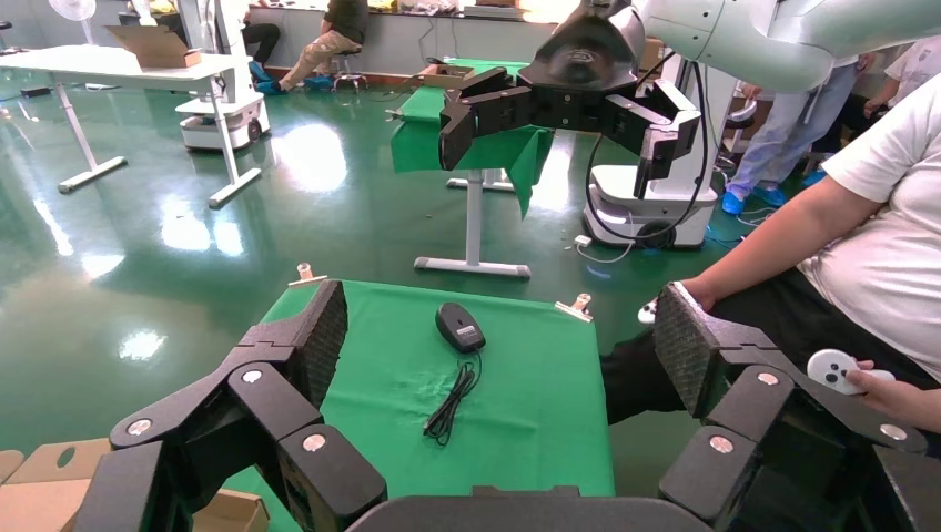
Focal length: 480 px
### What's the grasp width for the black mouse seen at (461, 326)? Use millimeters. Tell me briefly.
63mm, roughly.

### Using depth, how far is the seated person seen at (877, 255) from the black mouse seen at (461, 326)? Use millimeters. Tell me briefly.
About 584mm, straight-line.

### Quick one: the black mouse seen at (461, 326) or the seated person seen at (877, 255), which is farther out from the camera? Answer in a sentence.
The black mouse is deeper.

